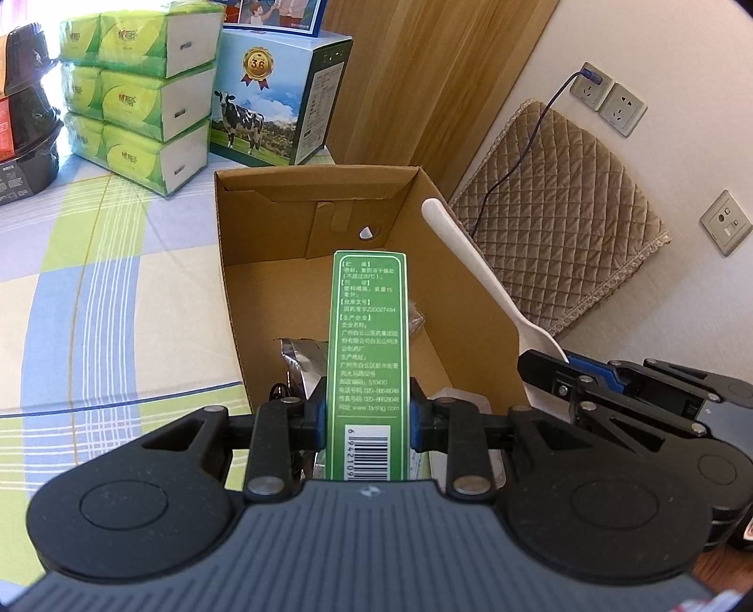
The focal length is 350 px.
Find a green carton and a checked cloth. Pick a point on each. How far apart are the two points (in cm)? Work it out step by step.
Green carton: at (370, 358), depth ~ 12.5 cm
Checked cloth: at (94, 264), depth ~ 31.5 cm
Gap across the image ~ 32.6 cm
Depth gap = 31.5 - 12.5 = 19.0 cm
Straight-line distance = sqrt(gap across the image**2 + depth gap**2) = sqrt(32.6**2 + 19.0**2) = 37.7 cm
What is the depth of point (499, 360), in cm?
29.6
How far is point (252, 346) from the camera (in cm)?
32.5
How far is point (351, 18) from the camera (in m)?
0.437
